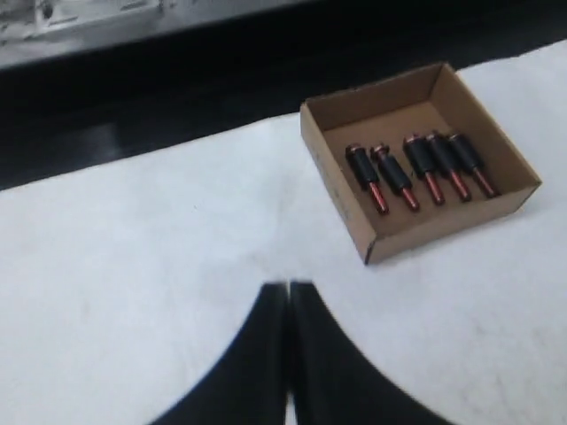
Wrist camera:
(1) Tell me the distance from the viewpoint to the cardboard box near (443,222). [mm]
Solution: 368 millimeters.
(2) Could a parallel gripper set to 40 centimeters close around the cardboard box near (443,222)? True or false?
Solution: True.
